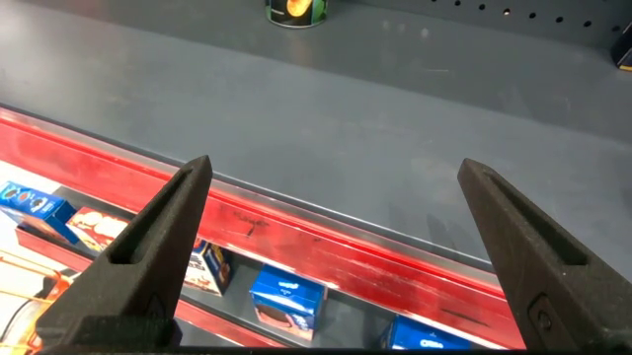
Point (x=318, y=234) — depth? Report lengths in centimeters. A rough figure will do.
18 cm.
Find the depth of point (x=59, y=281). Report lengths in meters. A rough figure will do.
0.90 m.
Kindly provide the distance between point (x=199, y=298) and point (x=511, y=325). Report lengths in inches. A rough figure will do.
19 in.
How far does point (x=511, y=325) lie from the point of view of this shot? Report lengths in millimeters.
166 mm.
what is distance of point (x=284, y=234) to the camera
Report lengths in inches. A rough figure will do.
7 in.
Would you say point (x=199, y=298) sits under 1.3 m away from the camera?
Yes.
